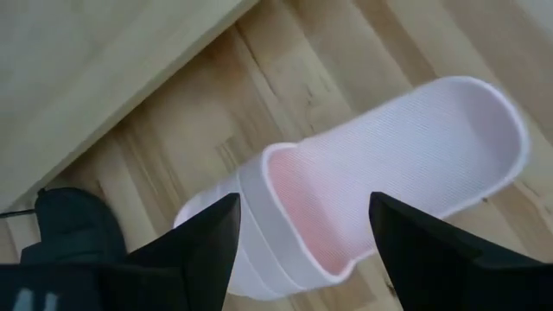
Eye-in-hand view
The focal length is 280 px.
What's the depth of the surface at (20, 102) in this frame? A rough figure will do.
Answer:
294 mm
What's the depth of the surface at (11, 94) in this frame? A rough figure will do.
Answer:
300 mm
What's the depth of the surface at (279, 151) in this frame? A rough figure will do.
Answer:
187 mm
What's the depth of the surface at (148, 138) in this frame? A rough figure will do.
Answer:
291 mm
